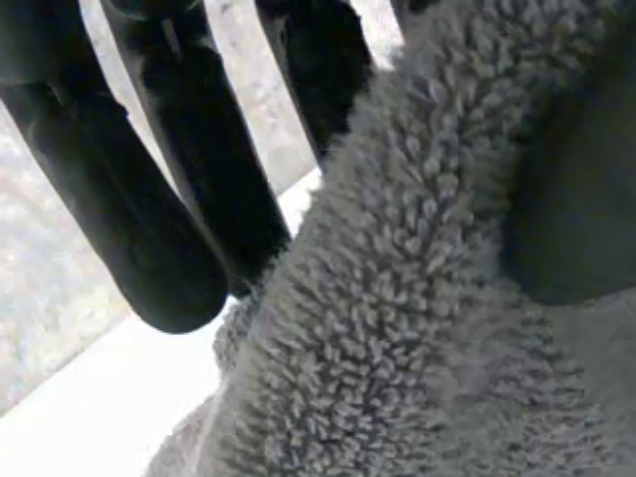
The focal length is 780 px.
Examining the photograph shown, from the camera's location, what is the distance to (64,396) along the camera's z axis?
0.63 meters

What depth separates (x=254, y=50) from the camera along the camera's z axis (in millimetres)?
750

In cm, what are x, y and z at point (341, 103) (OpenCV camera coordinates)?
(0.5, -2.6, 15.3)

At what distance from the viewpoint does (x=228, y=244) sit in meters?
0.15

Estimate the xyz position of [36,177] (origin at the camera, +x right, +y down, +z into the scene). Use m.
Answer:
(-0.235, -0.050, 0.690)

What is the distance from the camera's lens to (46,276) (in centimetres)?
69.7

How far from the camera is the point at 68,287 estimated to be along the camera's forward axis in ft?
2.31

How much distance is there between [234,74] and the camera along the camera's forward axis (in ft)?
2.45

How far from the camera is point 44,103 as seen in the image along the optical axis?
0.13 meters

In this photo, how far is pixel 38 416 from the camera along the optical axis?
62.4 centimetres

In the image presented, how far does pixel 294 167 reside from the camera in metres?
0.77
